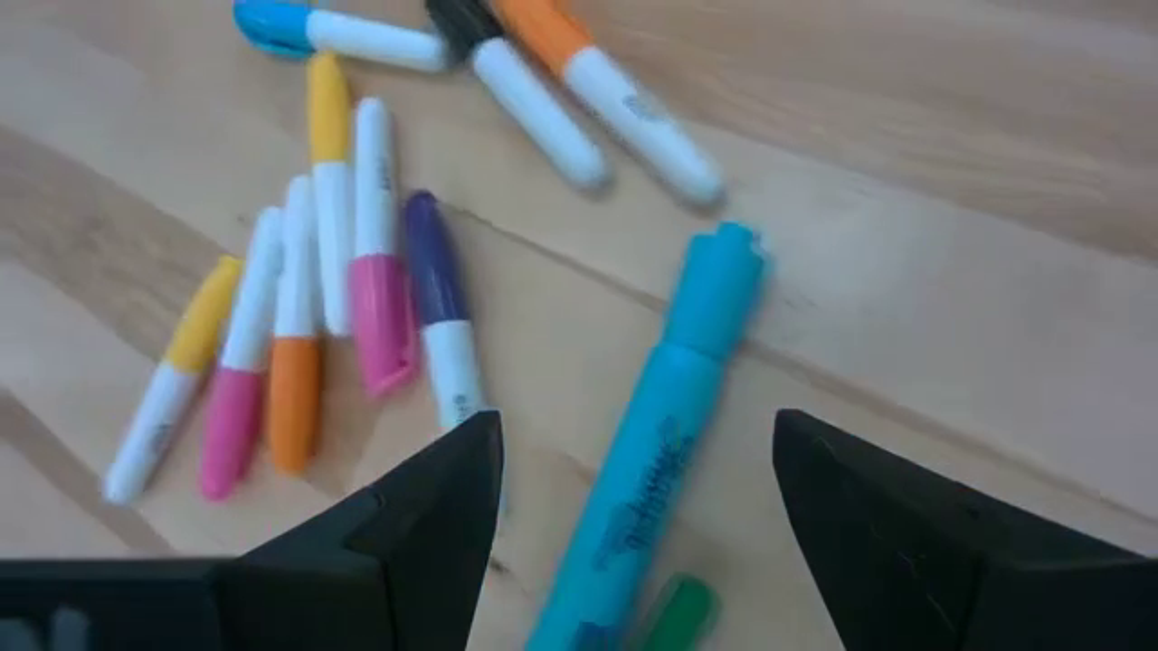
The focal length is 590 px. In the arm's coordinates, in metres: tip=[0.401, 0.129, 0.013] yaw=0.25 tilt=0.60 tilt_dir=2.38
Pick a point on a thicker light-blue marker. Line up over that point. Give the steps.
Thicker light-blue marker: at (664, 469)
Where the gripper would land: (652, 426)
Gap right in the picture ≈ 0.003 m
Gap up in the picture ≈ -0.009 m
Picture right, in the arm's axes = (cos(yaw), sin(yaw)) = (cos(0.25), sin(0.25)) = (0.969, 0.247)
Picture up, in the arm's axes = (-sin(yaw), cos(yaw)) = (-0.247, 0.969)
Move = gap right * picture right + gap up * picture up = 0.003 * (0.969, 0.247) + (-0.009) * (-0.247, 0.969) = (0.005, -0.008) m
New position = tip + move = (0.401, 0.129) + (0.005, -0.008) = (0.406, 0.121) m
Distance to move = sqrt(0.005^2 + (-0.008)^2) = 0.009 m
Lined up to begin with (within 0.02 m)? 0.009 < 0.02, so yes
